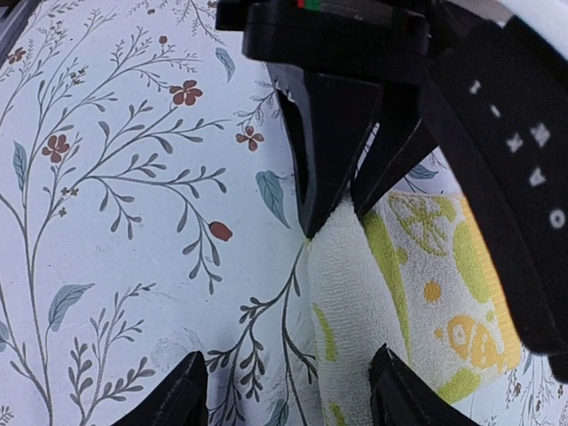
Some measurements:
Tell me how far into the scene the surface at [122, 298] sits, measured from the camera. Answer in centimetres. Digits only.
11.1
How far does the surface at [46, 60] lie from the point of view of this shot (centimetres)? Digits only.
13.1
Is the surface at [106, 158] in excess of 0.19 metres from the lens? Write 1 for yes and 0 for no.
0
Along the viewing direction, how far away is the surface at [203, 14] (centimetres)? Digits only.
18.3
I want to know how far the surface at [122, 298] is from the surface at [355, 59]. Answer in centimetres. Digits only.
12.1
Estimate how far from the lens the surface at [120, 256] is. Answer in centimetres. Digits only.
11.7
